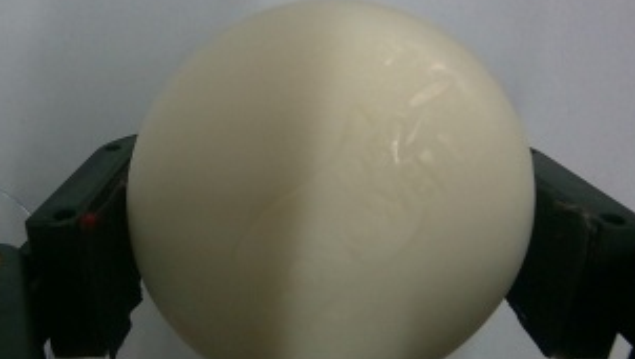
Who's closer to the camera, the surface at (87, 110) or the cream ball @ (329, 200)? The cream ball @ (329, 200)
